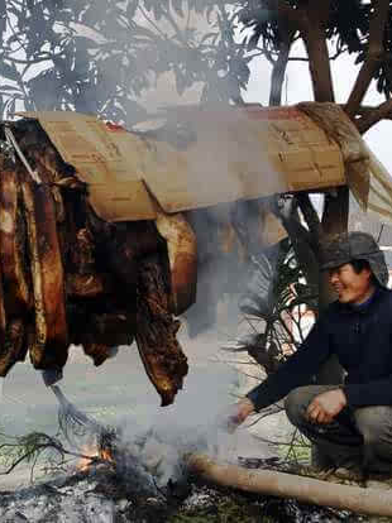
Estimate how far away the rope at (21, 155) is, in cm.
382.3
